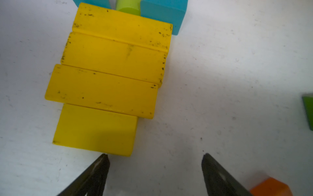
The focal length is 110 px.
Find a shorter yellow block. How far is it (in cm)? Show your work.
Location: (94, 130)
Edge pixels: (58, 123), (134, 136)
Span in the image = √((134 − 58)² + (136 − 123)²) = 77 px
Physical span ≈ 6.1 cm
Distance = focal length × physical span ÷ span in the image = 110 × 6.1 ÷ 77 = 8.7 cm
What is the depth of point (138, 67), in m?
0.098
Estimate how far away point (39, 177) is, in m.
0.091
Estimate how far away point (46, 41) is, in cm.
10.9
